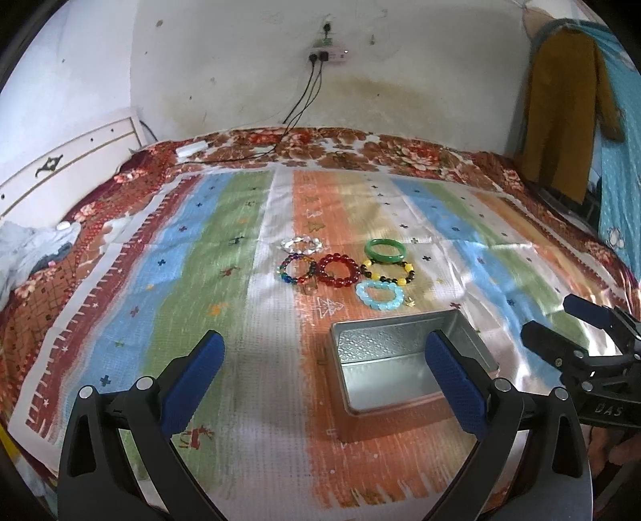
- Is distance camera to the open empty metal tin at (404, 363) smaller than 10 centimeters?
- no
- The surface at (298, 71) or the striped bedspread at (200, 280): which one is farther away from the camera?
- The surface at (298, 71) is farther.
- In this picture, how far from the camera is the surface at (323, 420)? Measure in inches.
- I'd say 7.7 inches.
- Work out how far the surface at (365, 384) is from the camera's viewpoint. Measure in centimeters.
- Its depth is about 23.1 centimeters.
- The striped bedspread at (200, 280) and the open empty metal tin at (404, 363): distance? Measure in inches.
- Straight line: 11.7 inches.
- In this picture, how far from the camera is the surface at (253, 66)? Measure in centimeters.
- Estimated at 78.3 centimeters.
